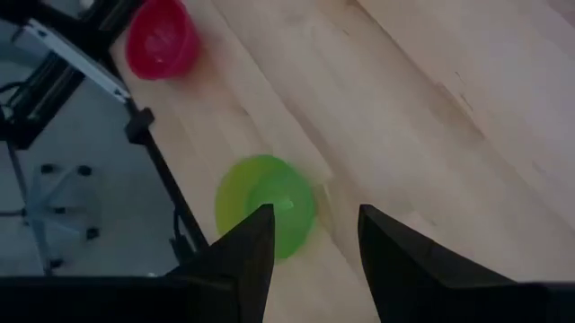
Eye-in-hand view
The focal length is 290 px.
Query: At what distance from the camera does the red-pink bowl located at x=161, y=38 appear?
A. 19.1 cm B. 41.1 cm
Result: B
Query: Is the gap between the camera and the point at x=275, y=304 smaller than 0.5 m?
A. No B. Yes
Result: B
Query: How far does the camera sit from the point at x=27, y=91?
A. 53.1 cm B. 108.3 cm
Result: A
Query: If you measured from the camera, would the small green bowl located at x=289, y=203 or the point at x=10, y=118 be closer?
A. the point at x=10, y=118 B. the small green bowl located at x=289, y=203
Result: B
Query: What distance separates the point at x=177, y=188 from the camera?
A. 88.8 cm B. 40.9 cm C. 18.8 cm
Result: B
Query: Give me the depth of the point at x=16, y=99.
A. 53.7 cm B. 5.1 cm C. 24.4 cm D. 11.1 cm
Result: A
